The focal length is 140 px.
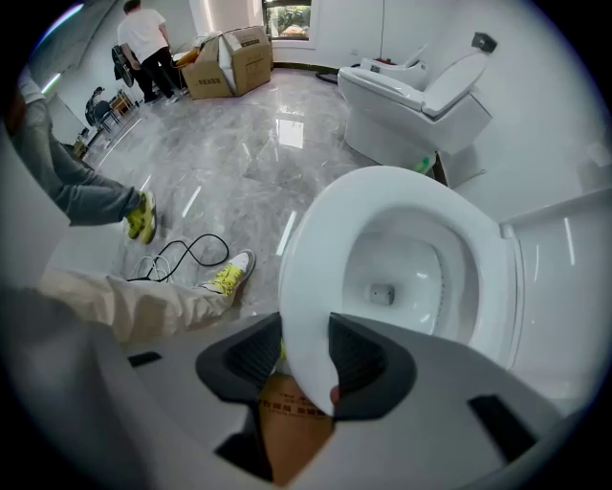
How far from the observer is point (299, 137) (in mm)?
819

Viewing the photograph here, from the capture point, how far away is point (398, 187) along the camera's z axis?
0.432 ft

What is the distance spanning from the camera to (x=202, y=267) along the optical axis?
1.892ft

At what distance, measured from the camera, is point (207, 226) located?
630 millimetres

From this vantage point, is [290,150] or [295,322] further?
[290,150]

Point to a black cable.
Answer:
(183,254)

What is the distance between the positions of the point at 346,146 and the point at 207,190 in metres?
0.878

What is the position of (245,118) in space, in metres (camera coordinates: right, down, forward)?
(-0.461, -0.961, 0.881)

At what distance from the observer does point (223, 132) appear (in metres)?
0.827

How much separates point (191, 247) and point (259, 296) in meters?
0.414

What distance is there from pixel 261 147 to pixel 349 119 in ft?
1.850

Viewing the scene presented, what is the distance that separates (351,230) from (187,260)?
0.761 metres

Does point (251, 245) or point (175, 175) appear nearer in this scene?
point (251, 245)

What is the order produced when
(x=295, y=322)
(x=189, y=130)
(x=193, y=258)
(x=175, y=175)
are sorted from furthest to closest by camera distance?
1. (x=189, y=130)
2. (x=175, y=175)
3. (x=193, y=258)
4. (x=295, y=322)

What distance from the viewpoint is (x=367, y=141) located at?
0.705 m

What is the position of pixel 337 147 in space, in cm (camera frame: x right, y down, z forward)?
(20.8, -58.5, 80.5)

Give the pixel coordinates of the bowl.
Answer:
(402, 278)

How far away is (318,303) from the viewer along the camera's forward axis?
104mm

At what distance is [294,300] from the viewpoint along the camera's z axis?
0.102 metres
